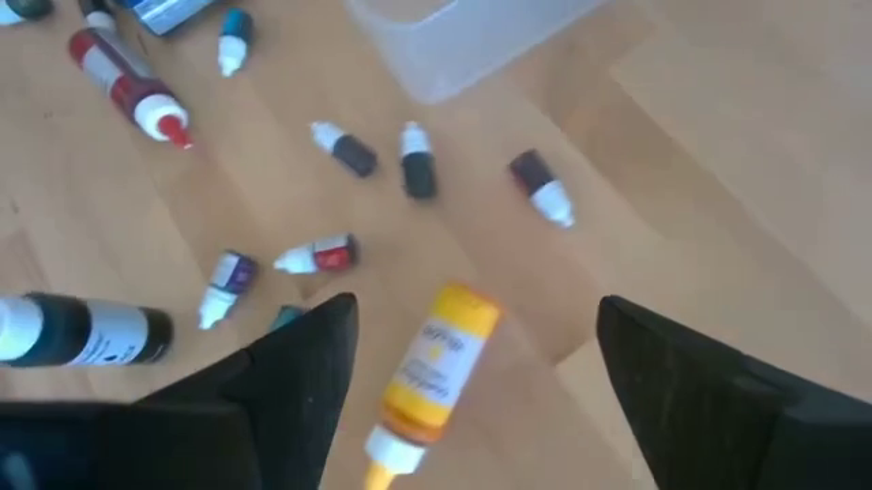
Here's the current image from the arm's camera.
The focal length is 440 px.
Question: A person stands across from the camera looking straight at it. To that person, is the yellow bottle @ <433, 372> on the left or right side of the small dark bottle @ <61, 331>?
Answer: Left.

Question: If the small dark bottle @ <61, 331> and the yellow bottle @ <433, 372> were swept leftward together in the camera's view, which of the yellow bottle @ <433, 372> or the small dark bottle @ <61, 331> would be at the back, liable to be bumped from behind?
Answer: The yellow bottle.

